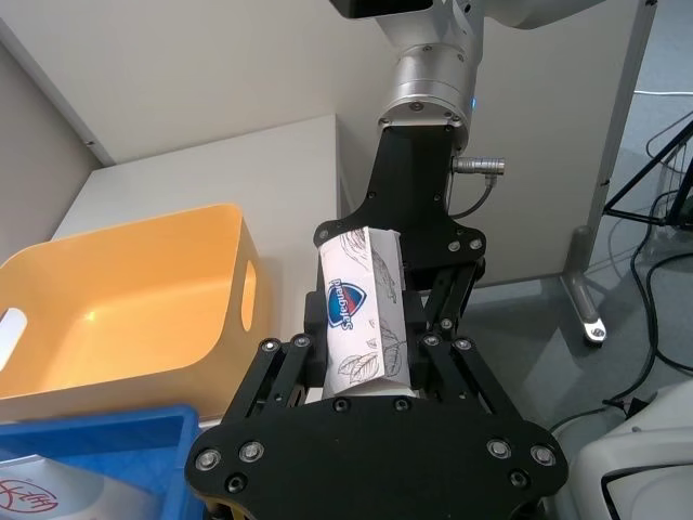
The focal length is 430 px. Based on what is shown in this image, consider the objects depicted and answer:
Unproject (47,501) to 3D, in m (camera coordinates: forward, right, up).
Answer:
(0.259, -0.183, -0.148)

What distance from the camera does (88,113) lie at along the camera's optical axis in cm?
76.0

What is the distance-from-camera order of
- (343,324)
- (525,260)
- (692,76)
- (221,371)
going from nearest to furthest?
(343,324) → (221,371) → (525,260) → (692,76)

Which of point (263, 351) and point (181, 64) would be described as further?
point (181, 64)

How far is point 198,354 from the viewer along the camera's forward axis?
1.440ft

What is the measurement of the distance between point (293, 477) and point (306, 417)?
0.72 inches

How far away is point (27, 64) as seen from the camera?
2.285ft

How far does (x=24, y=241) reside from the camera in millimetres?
650

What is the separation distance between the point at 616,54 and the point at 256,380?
93.3 centimetres

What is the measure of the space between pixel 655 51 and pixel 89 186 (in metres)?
2.440

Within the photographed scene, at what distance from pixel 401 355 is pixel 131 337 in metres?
0.420

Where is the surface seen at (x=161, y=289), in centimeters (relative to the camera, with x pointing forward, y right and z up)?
(50.1, -21.6, -3.4)

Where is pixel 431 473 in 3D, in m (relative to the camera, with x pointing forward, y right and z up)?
(0.098, 0.020, -0.049)

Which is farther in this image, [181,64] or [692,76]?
[692,76]

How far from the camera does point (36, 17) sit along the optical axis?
25.54 inches

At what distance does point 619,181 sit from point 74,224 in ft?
5.535

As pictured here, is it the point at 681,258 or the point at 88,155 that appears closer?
the point at 88,155

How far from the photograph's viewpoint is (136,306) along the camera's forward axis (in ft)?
1.659

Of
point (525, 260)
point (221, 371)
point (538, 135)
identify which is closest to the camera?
point (221, 371)

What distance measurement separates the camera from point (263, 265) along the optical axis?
540 mm

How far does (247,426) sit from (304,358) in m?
0.039

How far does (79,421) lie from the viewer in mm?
347

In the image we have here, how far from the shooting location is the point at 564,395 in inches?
44.43
